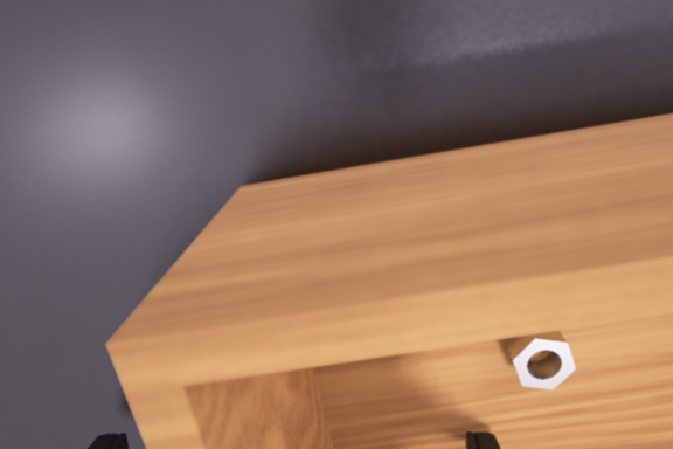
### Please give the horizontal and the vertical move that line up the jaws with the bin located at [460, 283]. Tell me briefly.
2.8 cm to the right and 7.3 cm up.

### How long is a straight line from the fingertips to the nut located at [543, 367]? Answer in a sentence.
I'd put it at 6.4 cm.

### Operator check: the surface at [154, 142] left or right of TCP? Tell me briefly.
Going by the photo, left.

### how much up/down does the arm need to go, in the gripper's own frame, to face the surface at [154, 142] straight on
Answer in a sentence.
You need 7.6 cm up.

